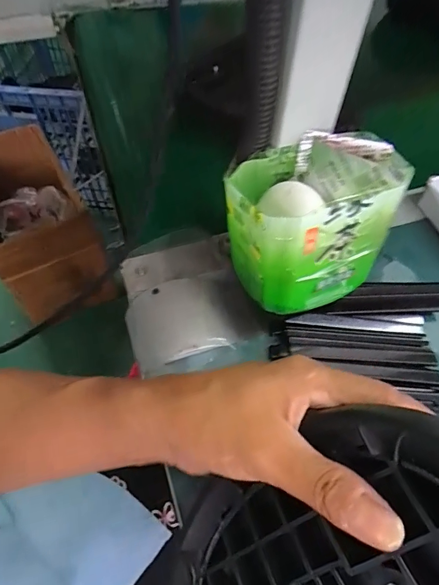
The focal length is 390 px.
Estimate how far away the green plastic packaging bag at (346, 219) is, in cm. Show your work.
Opposite edges: (223, 177), (413, 177)
Real size ~ 13.1 cm
Size in pixels = 413 - 223 = 190 px
Distance = focal length * real size / size in pixels = 390 * 13.1 / 190 = 26.9 cm
